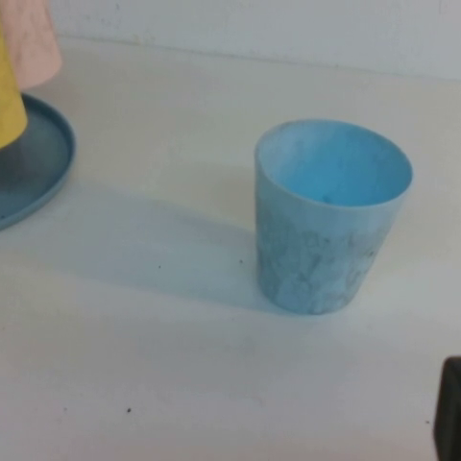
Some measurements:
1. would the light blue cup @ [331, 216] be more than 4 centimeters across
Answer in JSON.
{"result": true}
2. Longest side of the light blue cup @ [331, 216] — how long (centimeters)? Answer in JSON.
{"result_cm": 10.4}
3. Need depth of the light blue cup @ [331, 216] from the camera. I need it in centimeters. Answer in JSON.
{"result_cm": 26.0}
